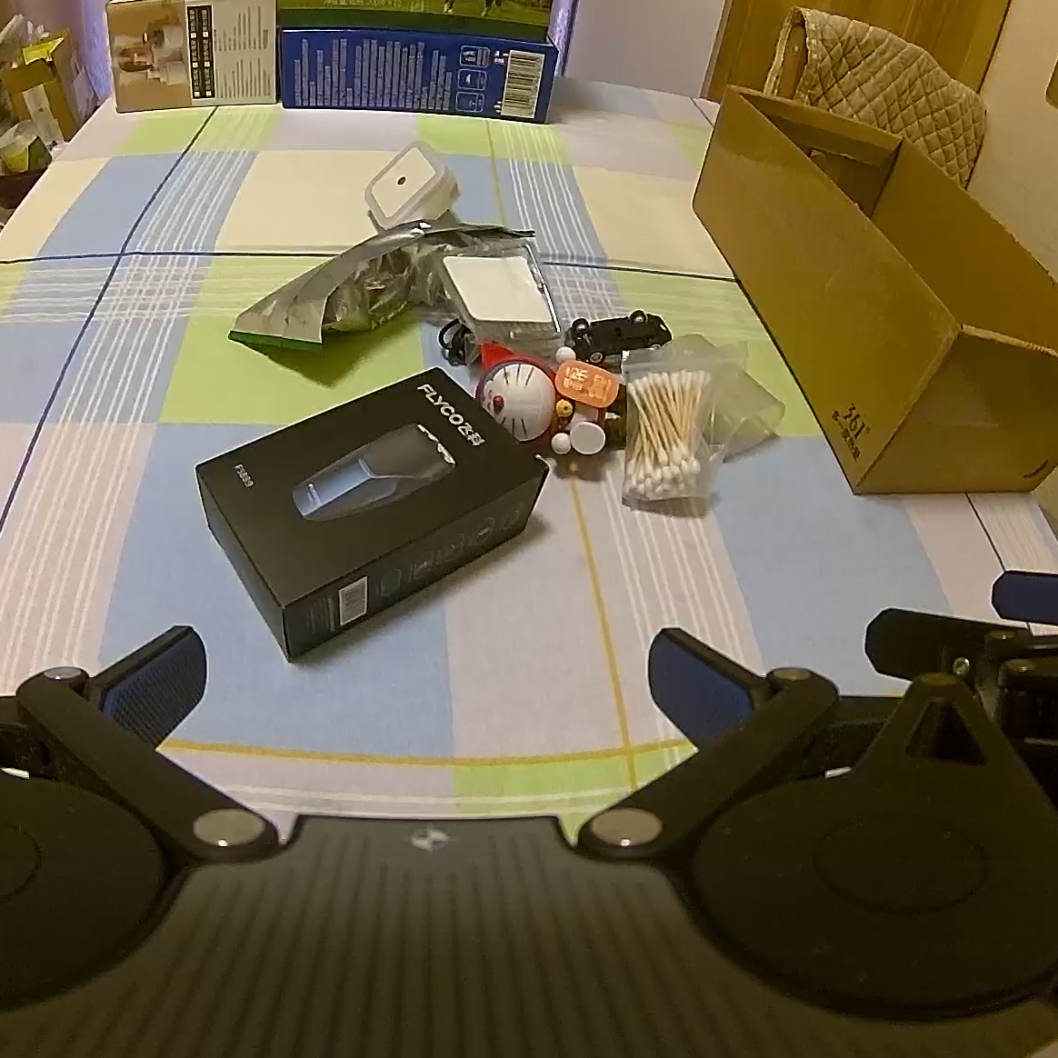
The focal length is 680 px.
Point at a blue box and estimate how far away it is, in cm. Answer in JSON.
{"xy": [328, 66], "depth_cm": 60.5}
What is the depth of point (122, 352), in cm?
39.2
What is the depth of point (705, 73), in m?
0.792
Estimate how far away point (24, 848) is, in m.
0.050
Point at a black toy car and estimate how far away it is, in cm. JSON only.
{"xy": [595, 342], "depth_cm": 40.6}
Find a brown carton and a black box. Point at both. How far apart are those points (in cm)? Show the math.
Brown carton: pixel (944, 366), depth: about 27.6 cm
Black box: pixel (338, 514), depth: about 26.8 cm
Gap in the image plane: about 31.3 cm
Depth gap = 27.6 - 26.8 = 0.8 cm
Distance = sqrt(gap in the image plane^2 + depth gap^2) = sqrt(31.3^2 + 0.8^2) = 31.3 cm
